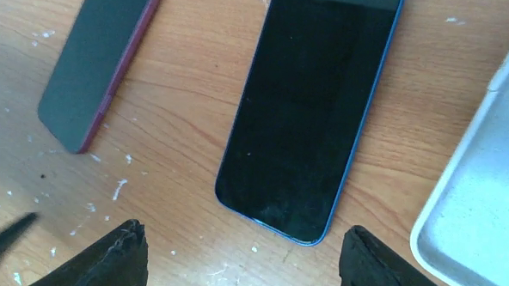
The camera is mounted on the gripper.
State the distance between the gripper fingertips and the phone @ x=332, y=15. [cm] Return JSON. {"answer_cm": 13.2}
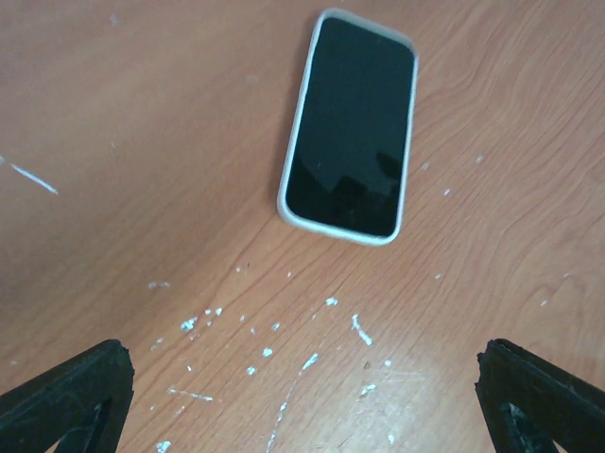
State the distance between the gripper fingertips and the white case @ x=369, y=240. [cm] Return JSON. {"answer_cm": 12.9}
